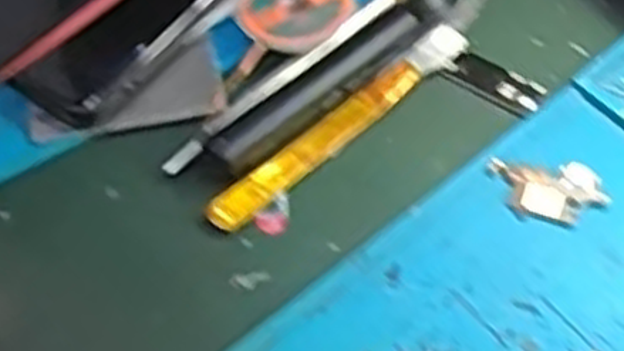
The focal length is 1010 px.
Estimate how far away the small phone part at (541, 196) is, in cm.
35.7
